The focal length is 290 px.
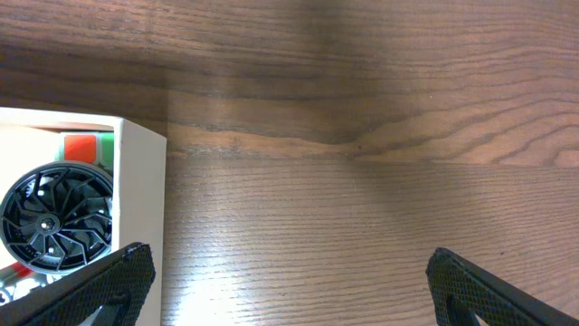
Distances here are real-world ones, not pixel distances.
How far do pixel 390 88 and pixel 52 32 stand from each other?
262 mm

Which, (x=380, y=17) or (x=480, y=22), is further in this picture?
(x=480, y=22)

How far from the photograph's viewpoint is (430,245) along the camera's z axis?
26.6cm

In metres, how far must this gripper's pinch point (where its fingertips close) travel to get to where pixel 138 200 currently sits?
0.09

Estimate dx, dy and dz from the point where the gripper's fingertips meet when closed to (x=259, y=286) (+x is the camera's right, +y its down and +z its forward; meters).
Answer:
(-0.022, 0.064, 0.137)

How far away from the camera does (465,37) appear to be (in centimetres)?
27.8

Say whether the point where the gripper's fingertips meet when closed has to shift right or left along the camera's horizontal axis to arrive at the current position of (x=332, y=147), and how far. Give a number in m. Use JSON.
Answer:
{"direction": "right", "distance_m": 0.038}

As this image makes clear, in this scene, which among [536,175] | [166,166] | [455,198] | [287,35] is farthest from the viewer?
[536,175]

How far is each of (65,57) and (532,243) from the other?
0.44 metres

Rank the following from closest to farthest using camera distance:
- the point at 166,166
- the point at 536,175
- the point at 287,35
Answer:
the point at 166,166, the point at 287,35, the point at 536,175

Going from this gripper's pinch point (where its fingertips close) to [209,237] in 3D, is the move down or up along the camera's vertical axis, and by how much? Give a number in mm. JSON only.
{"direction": "down", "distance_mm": 23}

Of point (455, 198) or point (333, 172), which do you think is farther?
point (455, 198)

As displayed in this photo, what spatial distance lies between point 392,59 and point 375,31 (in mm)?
28

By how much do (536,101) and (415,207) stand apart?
17.5 cm

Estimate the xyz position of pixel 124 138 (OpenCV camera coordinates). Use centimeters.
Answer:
(-6.8, -1.0, 12.2)

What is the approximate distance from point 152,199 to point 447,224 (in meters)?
0.25

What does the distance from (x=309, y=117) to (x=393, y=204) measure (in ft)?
0.35

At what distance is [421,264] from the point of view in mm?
263

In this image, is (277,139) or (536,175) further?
(536,175)

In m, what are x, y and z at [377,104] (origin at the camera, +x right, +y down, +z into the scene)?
(0.079, -0.050, 0.256)

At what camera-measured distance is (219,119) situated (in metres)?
0.23

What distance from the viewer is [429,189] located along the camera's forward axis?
0.873 feet

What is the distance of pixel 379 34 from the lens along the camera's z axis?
258 millimetres

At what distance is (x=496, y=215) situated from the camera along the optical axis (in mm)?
282

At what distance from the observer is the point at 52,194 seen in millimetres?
129

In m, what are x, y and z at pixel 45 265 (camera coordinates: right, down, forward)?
(-0.107, 0.046, 0.129)

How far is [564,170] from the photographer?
11.86 inches
